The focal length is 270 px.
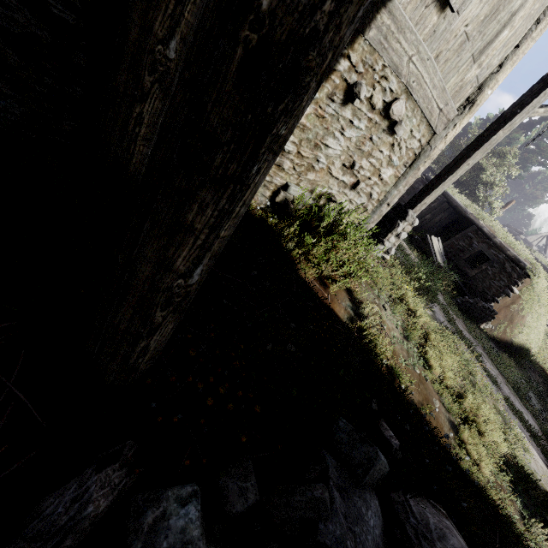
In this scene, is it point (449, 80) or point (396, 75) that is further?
point (449, 80)

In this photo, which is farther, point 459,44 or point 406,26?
point 459,44

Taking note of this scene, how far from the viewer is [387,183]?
17.6 ft

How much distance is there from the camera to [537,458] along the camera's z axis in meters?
5.34

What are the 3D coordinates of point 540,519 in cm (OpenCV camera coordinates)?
(369, 339, 379)

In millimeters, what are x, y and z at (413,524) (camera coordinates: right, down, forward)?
(1077, 1926, 2107)

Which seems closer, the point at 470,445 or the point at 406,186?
the point at 470,445

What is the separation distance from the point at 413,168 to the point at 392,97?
1.74 metres

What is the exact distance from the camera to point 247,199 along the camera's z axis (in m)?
1.14

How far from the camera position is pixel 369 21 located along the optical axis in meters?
2.99

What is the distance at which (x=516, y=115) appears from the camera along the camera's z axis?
5.43 meters

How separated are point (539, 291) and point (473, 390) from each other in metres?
10.2

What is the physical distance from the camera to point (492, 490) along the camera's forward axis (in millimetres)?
3490

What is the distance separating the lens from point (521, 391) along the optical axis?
7.98 m

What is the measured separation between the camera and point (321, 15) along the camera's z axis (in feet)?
2.47

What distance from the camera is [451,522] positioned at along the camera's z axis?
238 cm

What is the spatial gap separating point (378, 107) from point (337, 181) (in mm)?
1192

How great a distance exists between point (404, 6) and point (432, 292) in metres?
6.39

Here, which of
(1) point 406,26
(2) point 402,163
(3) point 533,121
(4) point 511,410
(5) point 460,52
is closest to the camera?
(1) point 406,26

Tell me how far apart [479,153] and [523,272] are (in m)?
9.25

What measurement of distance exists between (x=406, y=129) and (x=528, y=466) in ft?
20.9

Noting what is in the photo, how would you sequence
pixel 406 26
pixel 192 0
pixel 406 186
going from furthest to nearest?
1. pixel 406 186
2. pixel 406 26
3. pixel 192 0

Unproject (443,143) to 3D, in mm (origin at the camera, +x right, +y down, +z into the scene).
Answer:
(3103, -2396, 5027)
